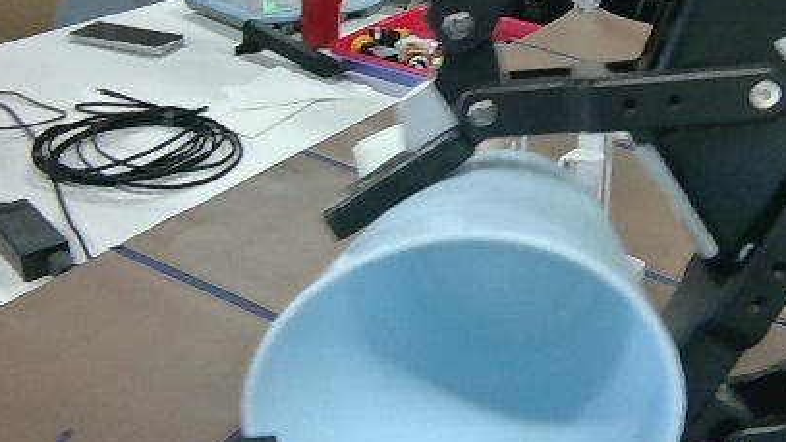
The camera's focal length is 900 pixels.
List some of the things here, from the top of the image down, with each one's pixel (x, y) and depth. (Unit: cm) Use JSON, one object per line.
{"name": "smartphone", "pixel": [143, 41], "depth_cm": 137.6}
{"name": "black coiled cable", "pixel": [196, 149], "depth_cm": 107.2}

